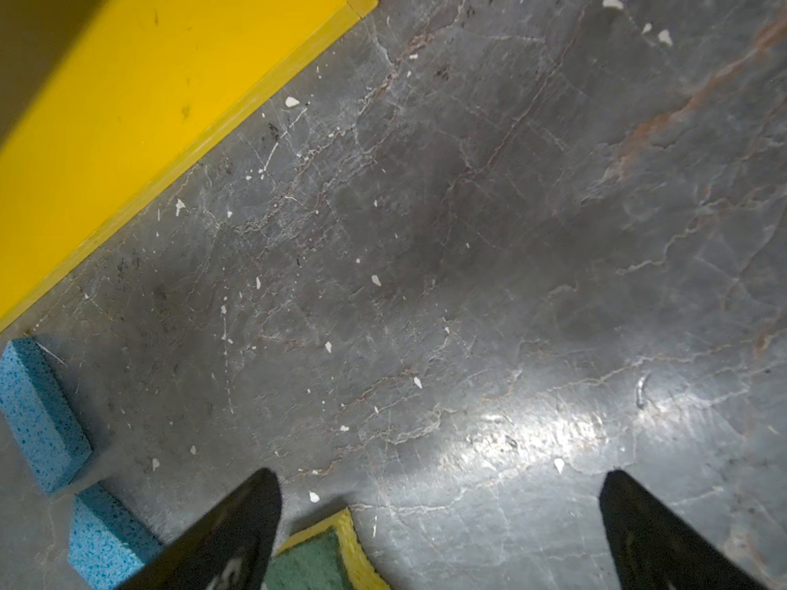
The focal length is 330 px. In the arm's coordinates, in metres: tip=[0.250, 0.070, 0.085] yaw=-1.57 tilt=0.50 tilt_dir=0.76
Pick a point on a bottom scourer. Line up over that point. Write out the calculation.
Bottom scourer: pixel (320, 560)
Where the gripper would land: (492, 385)
Offset right in the image ≈ -0.091 m
Offset up in the image ≈ -0.100 m
Image right, in the arm's axes = (cos(yaw), sin(yaw)) = (cos(-1.57), sin(-1.57)) = (0.001, -1.000)
Image up, in the arm's axes = (-sin(yaw), cos(yaw)) = (1.000, 0.001)
Move = offset right · image right + offset up · image up = -0.091 · (0.001, -1.000) + (-0.100) · (1.000, 0.001) = (-0.100, 0.091) m
Goal = tip + move = (0.250, 0.070) + (-0.100, 0.091) = (0.150, 0.161) m
Distance to move = √((-0.100)² + 0.091²) = 0.135 m
Lined up to begin with (within 0.02 m)? 0.135 ≥ 0.02, so no
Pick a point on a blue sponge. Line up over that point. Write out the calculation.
Blue sponge: pixel (54, 437)
Where the gripper would land: (492, 385)
Offset right in the image ≈ -0.386 m
Offset up in the image ≈ -0.088 m
Image right, in the arm's axes = (cos(yaw), sin(yaw)) = (cos(-1.57), sin(-1.57)) = (0.001, -1.000)
Image up, in the arm's axes = (-sin(yaw), cos(yaw)) = (1.000, 0.001)
Move = offset right · image right + offset up · image up = -0.386 · (0.001, -1.000) + (-0.088) · (1.000, 0.001) = (-0.088, 0.386) m
Goal = tip + move = (0.250, 0.070) + (-0.088, 0.386) = (0.162, 0.456) m
Distance to move = √((-0.088)² + 0.386²) = 0.396 m
Lined up to begin with (within 0.02 m)? 0.396 ≥ 0.02, so no
